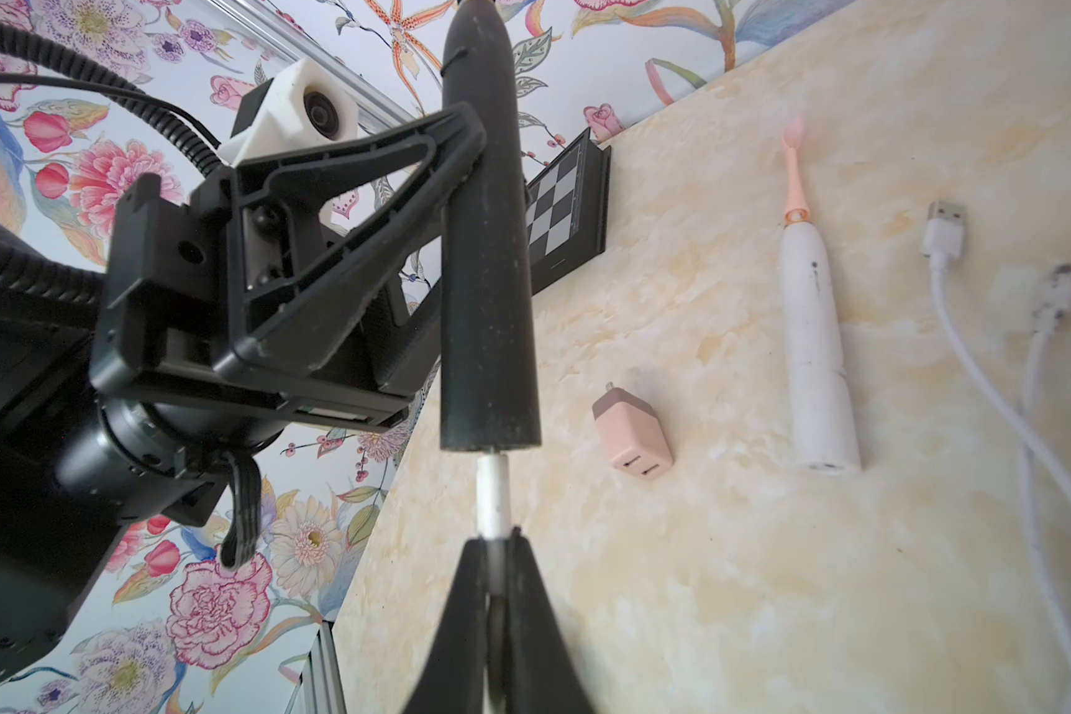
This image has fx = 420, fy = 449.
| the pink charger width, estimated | 4 centimetres |
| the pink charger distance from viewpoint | 26 centimetres |
